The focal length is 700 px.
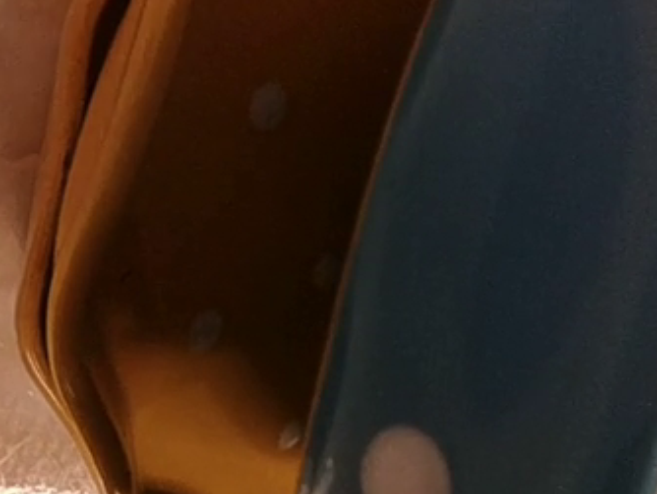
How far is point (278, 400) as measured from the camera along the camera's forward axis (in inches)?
4.97

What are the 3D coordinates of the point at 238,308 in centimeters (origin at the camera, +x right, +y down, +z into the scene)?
(-1.5, 1.0, 11.3)

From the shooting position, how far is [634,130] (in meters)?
0.05

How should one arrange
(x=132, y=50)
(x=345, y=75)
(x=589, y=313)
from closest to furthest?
(x=589, y=313) → (x=132, y=50) → (x=345, y=75)

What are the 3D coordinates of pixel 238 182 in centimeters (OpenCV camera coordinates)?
(-1.3, -1.0, 10.3)

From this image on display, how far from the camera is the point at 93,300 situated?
0.09 metres

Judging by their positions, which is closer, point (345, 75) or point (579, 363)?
point (579, 363)

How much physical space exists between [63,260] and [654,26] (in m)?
0.07

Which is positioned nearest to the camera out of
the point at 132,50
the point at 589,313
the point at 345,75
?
the point at 589,313

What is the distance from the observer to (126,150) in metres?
0.08

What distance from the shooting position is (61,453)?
142 mm

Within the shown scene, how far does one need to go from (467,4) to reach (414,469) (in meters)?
0.04

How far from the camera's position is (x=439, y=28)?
56 millimetres

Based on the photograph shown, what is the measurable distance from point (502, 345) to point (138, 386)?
0.231 ft

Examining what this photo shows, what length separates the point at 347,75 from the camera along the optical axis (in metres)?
0.11

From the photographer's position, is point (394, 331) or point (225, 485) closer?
point (394, 331)

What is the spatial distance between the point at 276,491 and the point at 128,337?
0.166 ft

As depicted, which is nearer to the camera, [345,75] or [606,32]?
[606,32]

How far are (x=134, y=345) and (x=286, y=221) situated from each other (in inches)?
1.22

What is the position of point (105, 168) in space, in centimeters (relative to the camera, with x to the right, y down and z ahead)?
(-2.7, -1.0, 8.1)

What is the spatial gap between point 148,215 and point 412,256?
51 mm

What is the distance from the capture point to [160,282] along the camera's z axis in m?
0.10

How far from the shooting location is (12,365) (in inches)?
4.96
